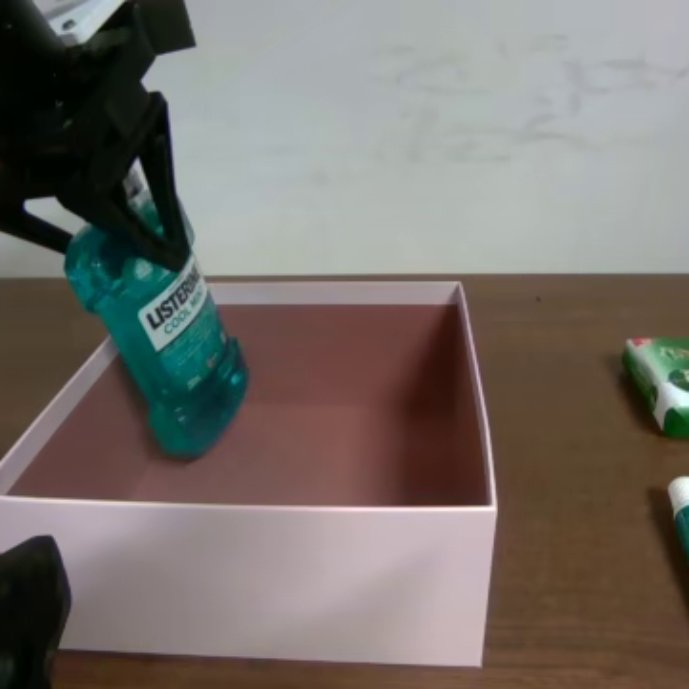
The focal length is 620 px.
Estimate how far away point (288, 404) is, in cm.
43.1
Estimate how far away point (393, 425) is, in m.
0.408
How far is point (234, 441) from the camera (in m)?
0.400
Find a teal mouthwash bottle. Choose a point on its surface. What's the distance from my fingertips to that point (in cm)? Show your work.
Where the fingertips would meet: at (362, 570), depth: about 9.5 cm
Teal mouthwash bottle: at (154, 305), depth: about 30.3 cm
Ahead = object depth - fingertip depth = 30.3 - 9.5 = 20.8 cm
Right of the fingertips: about -10.2 cm
Down from the fingertips: about -5.3 cm
Total distance = sqrt(ahead^2 + right^2 + down^2) = sqrt(20.8^2 + (-10.2)^2 + (-5.3)^2) = 23.8 cm
